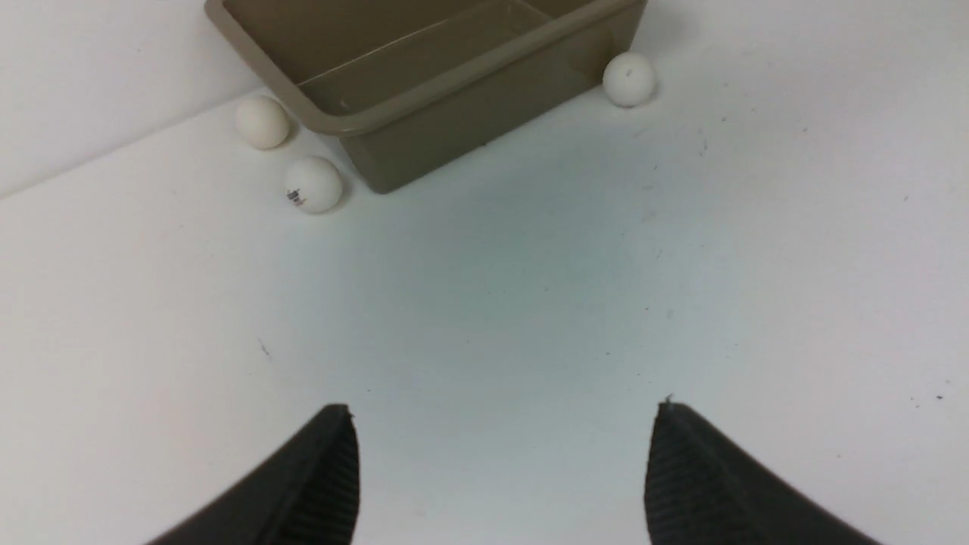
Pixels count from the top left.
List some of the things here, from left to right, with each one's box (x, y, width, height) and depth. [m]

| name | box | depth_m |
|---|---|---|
| brown plastic bin | [206, 0, 440, 193] | 0.576 |
| white ball | [235, 95, 55, 55] | 0.517 |
| white ball | [284, 157, 59, 56] | 0.466 |
| white ball | [603, 52, 53, 55] | 0.515 |

